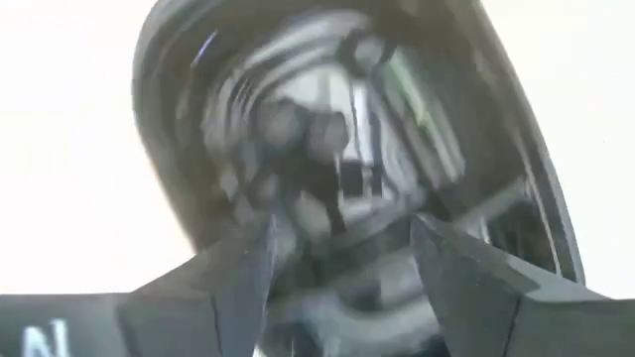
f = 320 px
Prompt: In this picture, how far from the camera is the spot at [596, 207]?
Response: Somewhere near 0.196 metres.

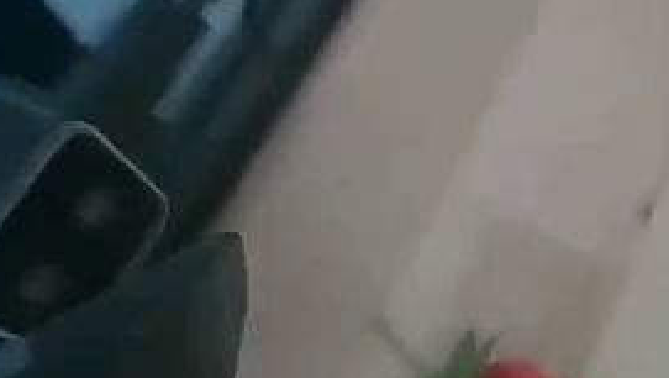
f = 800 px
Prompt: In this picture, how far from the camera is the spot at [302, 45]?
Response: Somewhere near 0.223 metres.

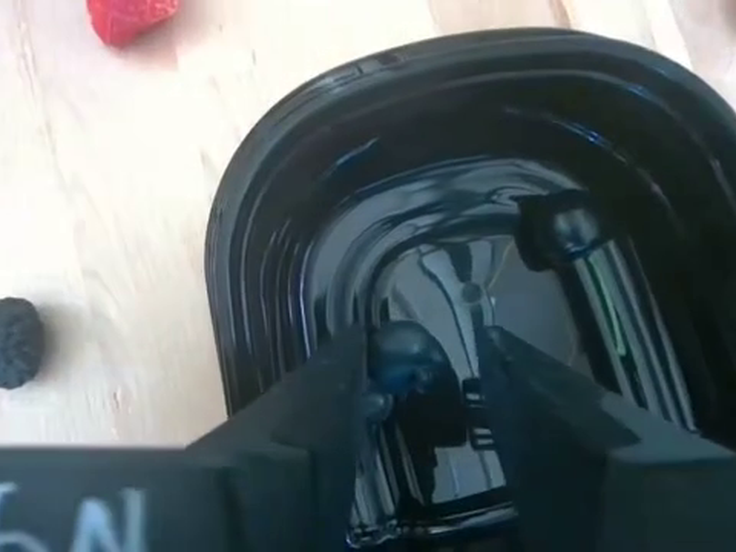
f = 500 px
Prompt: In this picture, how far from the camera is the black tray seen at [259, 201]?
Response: Somewhere near 0.128 metres.

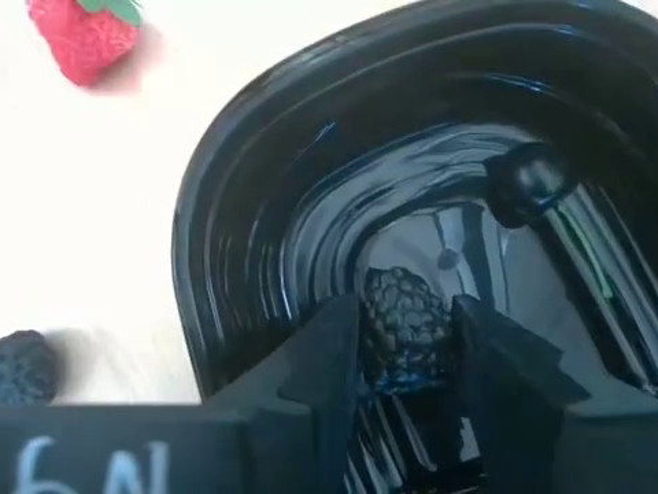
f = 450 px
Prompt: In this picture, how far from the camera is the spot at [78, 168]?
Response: Somewhere near 0.177 metres.

